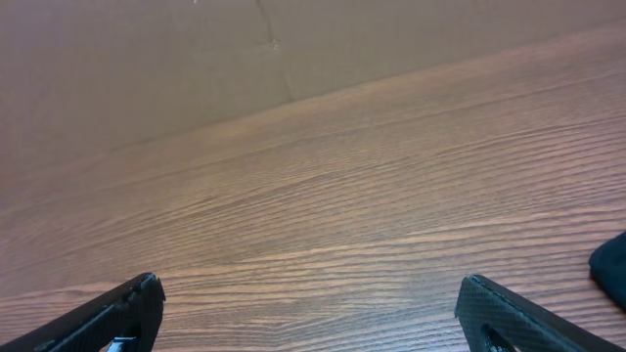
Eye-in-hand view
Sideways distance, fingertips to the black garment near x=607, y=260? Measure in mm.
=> right 209mm
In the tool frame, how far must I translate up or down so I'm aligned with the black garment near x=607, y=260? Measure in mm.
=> down 76mm
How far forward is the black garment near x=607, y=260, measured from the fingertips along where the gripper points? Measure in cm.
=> 10.6cm
